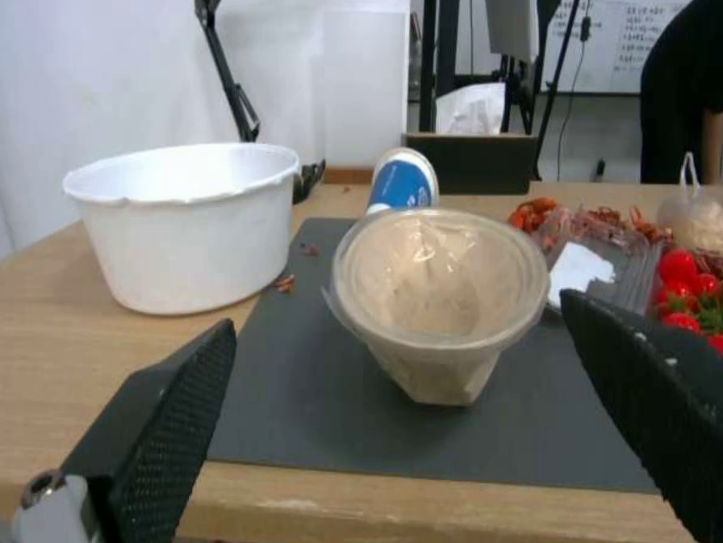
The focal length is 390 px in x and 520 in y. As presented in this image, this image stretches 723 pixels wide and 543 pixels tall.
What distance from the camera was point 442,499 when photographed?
215 millimetres

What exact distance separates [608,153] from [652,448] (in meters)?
3.15

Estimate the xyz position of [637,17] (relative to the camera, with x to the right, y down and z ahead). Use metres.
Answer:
(1.581, -1.089, 2.258)

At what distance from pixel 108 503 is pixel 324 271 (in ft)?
1.27

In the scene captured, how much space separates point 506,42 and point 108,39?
1.21 m

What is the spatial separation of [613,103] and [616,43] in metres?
0.38

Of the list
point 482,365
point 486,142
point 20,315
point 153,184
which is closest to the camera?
point 482,365

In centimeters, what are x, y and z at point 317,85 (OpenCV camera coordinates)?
(-8.6, -27.3, 77.8)

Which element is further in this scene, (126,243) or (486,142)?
(486,142)

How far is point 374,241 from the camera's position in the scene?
33.6 cm

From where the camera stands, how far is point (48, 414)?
0.27m

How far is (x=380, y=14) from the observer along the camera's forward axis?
68.7 centimetres

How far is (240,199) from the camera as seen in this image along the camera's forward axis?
0.35 m

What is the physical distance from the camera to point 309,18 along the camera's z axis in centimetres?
74.6

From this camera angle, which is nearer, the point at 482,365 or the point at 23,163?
the point at 482,365

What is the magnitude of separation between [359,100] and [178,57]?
1.208 feet

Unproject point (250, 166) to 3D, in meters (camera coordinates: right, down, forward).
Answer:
(-0.143, -0.102, 0.512)

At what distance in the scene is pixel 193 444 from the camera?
93 mm

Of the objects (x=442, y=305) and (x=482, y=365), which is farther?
(x=442, y=305)

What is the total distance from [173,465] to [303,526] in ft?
0.48

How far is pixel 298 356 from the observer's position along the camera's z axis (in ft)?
1.05

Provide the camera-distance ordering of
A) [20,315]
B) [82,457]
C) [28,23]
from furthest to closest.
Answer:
[28,23] > [20,315] > [82,457]

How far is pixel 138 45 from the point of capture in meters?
0.78
